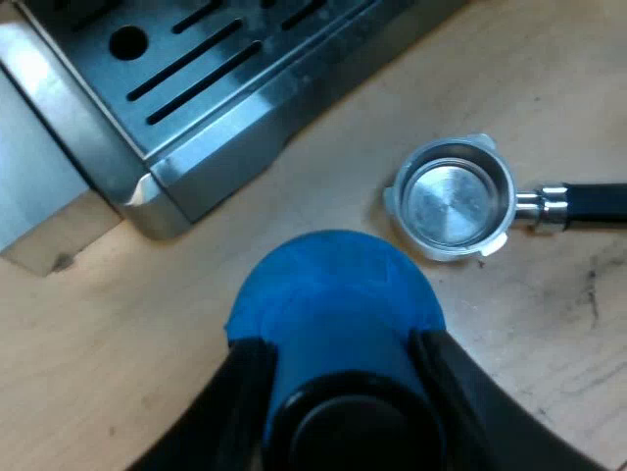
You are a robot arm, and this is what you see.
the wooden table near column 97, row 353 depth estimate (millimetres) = 310
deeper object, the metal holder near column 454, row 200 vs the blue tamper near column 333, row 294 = metal holder
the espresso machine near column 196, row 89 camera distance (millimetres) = 283
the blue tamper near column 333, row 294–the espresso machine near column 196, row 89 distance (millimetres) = 193
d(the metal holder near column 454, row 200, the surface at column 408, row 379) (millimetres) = 235
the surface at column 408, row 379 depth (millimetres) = 86
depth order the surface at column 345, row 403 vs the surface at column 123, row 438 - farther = surface at column 123, row 438
